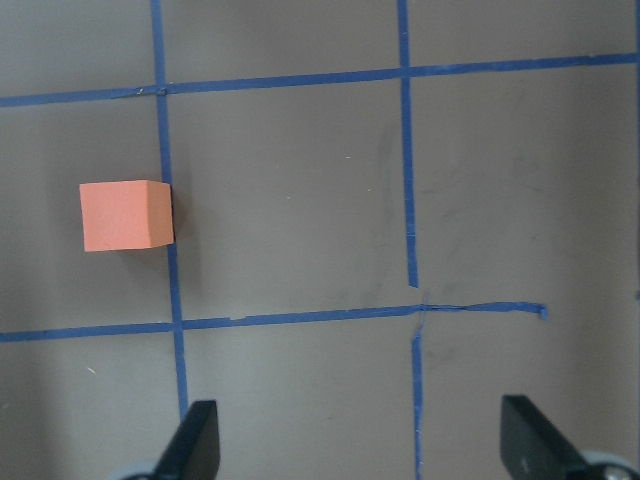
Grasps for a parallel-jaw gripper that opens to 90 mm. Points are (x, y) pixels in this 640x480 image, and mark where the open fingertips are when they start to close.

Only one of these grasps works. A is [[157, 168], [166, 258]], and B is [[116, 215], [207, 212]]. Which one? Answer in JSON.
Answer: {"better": "A", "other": "finger_hits_object"}

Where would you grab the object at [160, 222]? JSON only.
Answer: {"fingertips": [[127, 168], [134, 260]]}

